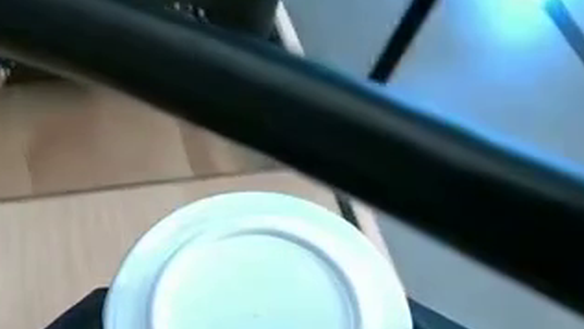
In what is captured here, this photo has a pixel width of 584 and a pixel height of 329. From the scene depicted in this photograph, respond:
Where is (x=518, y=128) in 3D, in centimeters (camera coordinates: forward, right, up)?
(181.8, 61.7, 9.5)

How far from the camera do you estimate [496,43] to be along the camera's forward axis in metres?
2.016

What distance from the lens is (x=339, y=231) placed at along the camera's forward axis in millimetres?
97

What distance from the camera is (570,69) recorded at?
2.033 metres

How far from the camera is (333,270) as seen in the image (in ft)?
0.305

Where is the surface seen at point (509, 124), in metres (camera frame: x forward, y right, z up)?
(1.818, 0.592, 0.105)

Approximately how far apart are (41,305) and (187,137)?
5.88 inches

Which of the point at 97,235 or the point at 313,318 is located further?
the point at 97,235

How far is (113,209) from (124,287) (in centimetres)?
17.9

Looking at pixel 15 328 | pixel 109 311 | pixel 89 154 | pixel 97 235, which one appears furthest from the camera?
pixel 89 154

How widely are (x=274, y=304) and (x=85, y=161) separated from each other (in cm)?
25.7

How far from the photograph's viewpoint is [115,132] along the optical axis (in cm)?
33.5

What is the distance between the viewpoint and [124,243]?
0.820 ft

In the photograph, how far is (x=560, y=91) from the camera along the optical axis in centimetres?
196.2

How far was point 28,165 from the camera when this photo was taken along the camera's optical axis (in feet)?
1.006

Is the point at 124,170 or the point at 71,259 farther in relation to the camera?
the point at 124,170

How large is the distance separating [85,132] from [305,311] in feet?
0.891

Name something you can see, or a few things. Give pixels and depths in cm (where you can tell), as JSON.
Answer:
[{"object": "rack", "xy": [328, 98]}, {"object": "white-topped spice jar", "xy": [257, 320], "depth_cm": 8.6}]
